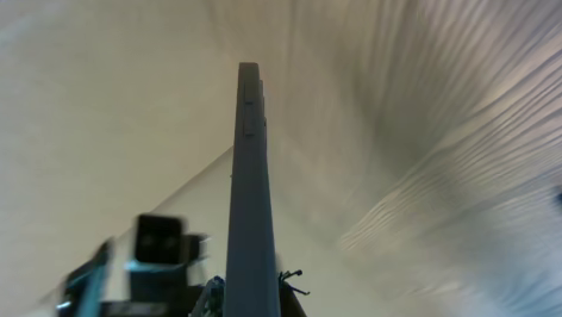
range the surface at (395,81) to the surface at (462,154): 94 millimetres.
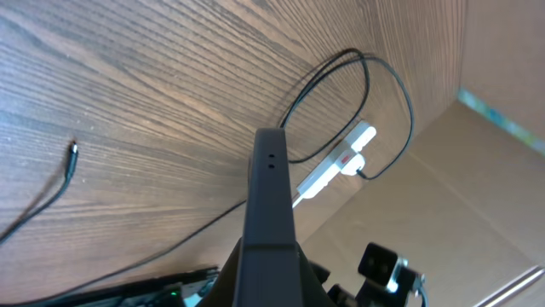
range the surface at (109,166) to the surface at (444,208): 843 millimetres.
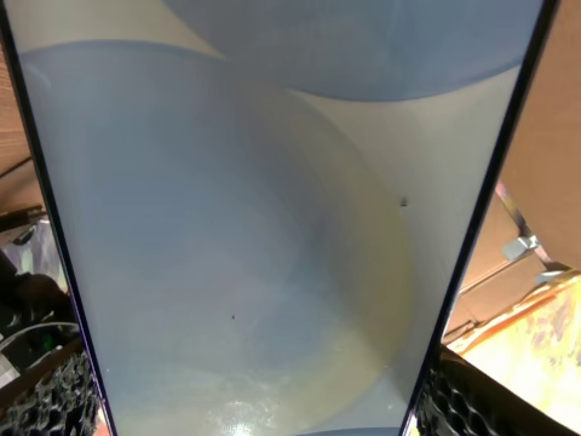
range the surface at (519,360) to the surface at (182,353): 1254 millimetres.
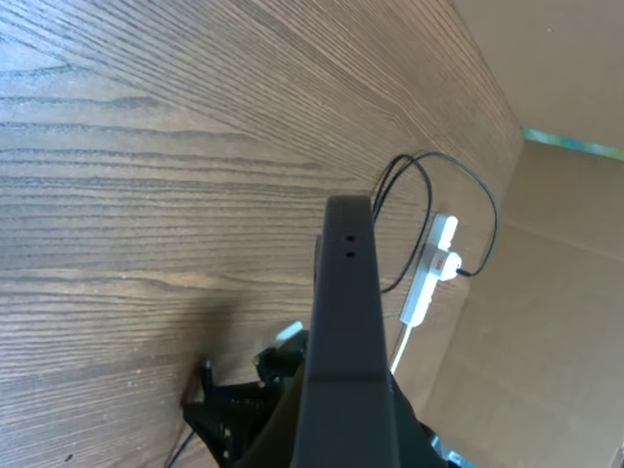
range the surface at (8,111) to the surface at (133,167): 72 millimetres.
